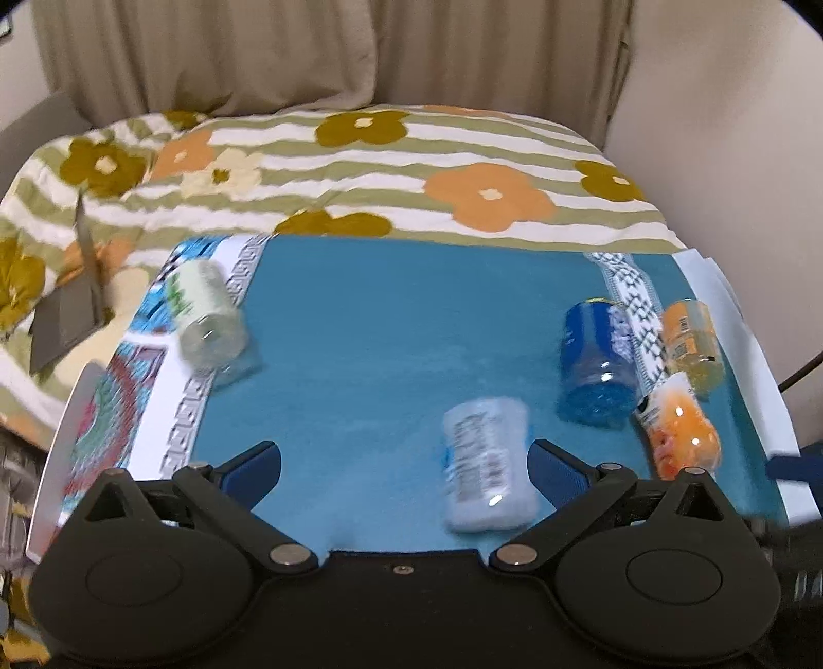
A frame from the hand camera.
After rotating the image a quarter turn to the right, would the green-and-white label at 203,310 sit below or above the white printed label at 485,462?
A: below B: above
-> B: above
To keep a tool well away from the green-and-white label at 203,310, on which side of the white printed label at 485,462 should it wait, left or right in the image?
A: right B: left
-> A: right
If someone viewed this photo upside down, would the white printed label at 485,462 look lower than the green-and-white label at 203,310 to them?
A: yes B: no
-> B: no
